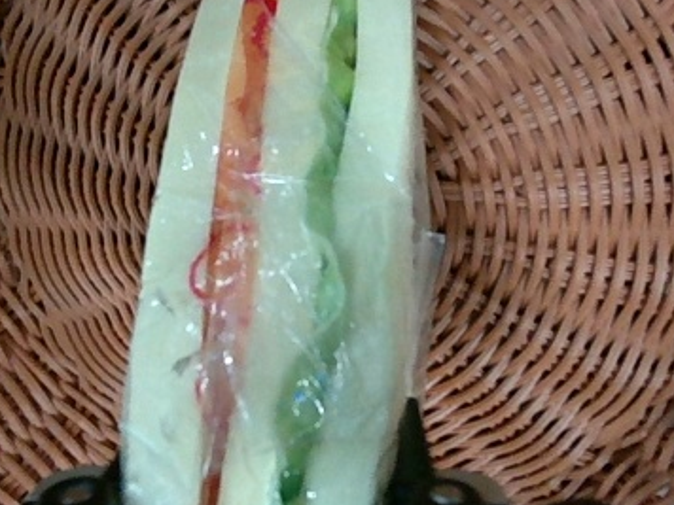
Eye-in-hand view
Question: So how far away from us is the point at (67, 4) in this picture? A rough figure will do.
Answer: 20 centimetres

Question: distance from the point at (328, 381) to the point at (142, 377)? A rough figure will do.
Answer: 3 centimetres

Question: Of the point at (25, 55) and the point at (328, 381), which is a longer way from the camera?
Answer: the point at (25, 55)

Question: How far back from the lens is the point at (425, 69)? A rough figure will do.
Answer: 18 centimetres

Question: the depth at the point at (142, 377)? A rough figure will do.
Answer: 13 centimetres

